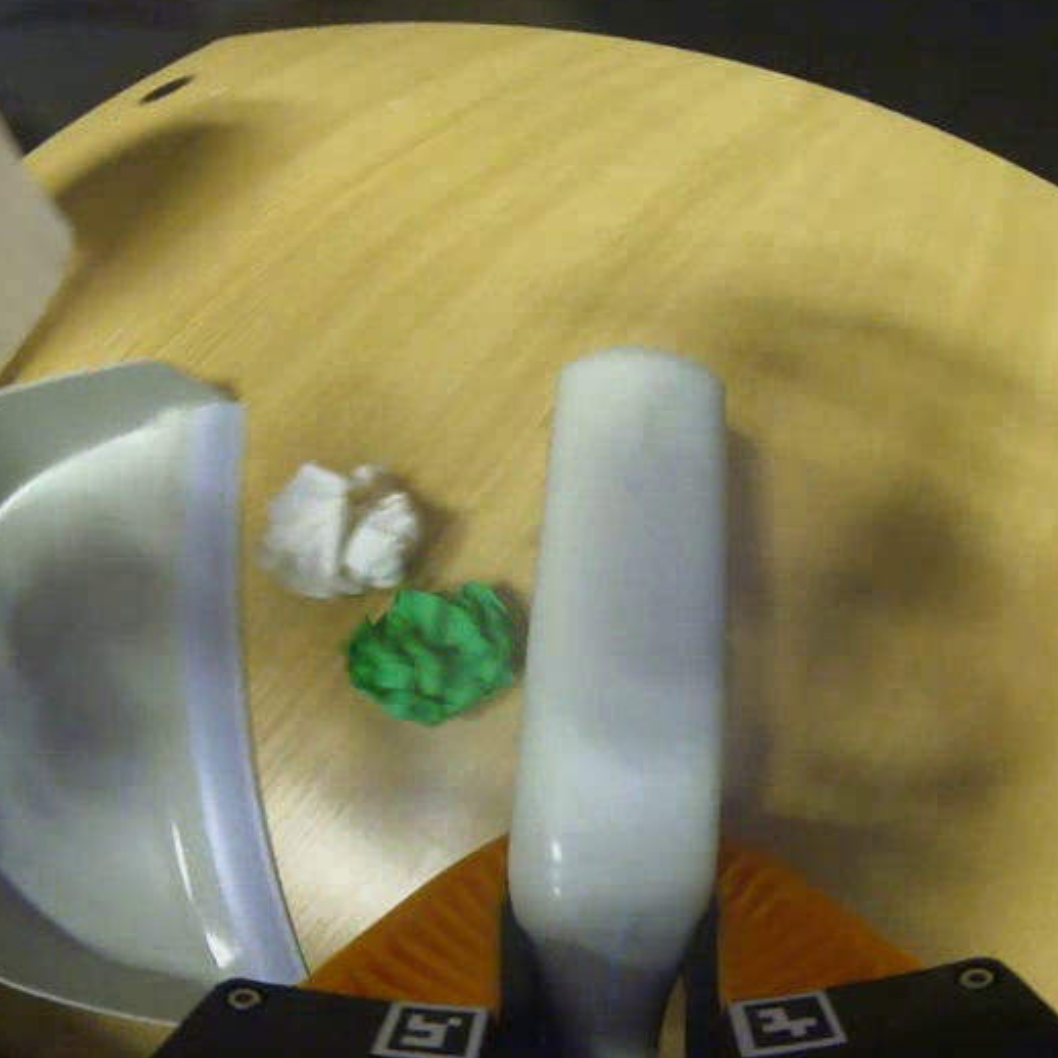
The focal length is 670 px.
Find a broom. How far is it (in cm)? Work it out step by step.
Location: (617, 621)
Edge pixels: (514, 808), (720, 824)
Span in the image = √((720 - 514)² + (824 - 808)²) = 207 px
Real span ≈ 3.3 cm
Distance = focal length · real span / span in the image = 670 · 3.3 / 207 = 10.7 cm
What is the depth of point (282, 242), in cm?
20.4
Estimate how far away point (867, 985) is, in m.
0.066
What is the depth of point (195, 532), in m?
0.178
